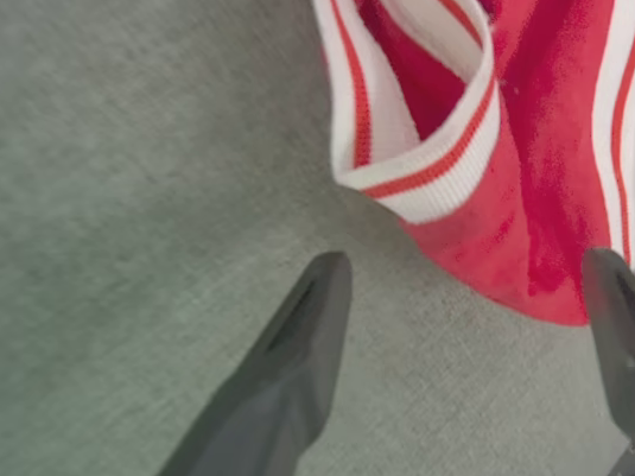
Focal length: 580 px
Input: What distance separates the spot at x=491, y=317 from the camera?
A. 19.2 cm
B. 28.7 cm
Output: A. 19.2 cm
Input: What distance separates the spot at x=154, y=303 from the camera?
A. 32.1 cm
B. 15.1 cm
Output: B. 15.1 cm
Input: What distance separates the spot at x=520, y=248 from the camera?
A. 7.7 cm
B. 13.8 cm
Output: B. 13.8 cm
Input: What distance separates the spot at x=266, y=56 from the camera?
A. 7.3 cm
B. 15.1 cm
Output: B. 15.1 cm
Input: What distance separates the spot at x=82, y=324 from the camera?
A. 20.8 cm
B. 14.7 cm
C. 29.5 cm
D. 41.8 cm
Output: B. 14.7 cm
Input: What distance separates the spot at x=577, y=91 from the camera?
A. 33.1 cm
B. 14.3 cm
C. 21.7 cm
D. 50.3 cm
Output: B. 14.3 cm
